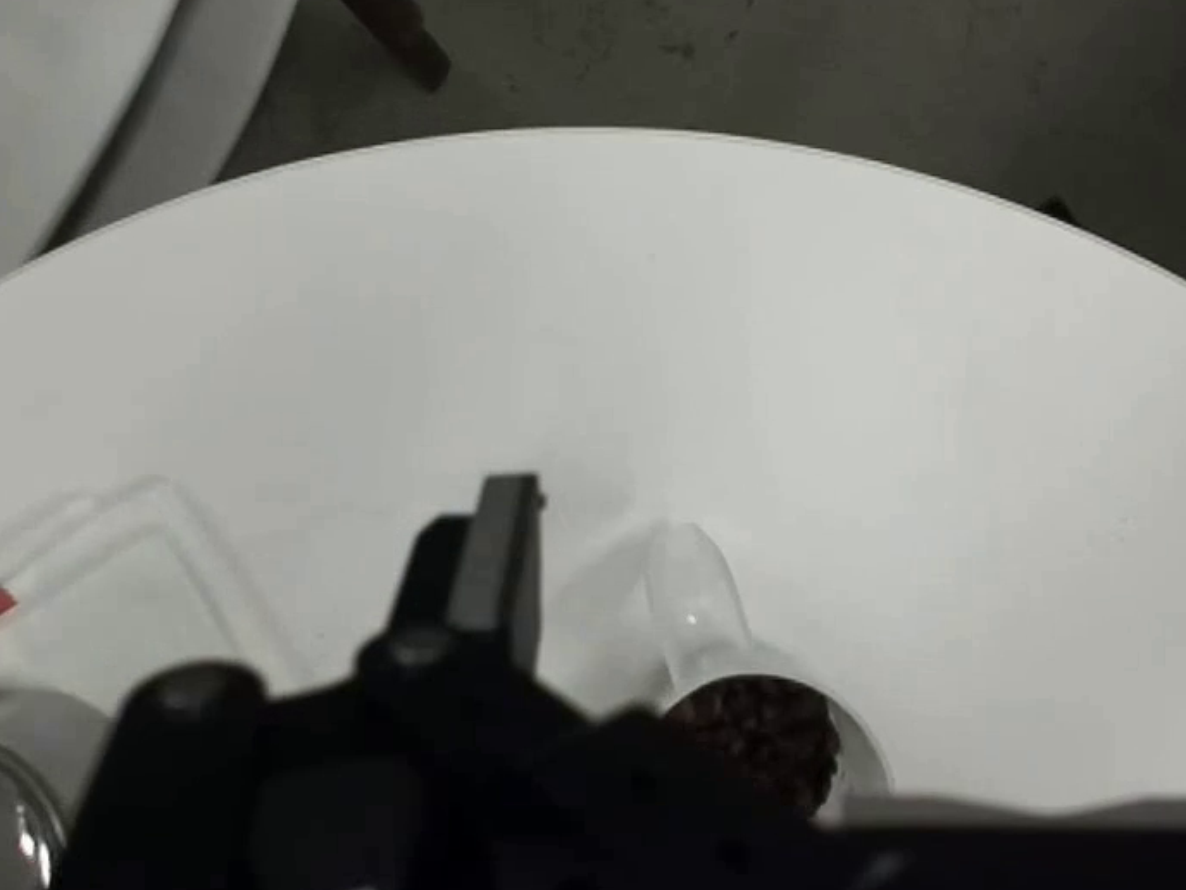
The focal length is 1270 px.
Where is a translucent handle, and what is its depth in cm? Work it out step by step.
Location: (699, 621)
Opposite edges: (652, 617), (735, 590)
Size in the image = √((735 - 652)² + (617 - 590)²) = 87 px
Physical size ≈ 3.2 cm
Depth = focal length · physical size / size in the image = 1270 · 3.2 / 87 = 46.7 cm
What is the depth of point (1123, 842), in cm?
9.5
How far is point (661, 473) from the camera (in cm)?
46.4
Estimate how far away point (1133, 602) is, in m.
0.46
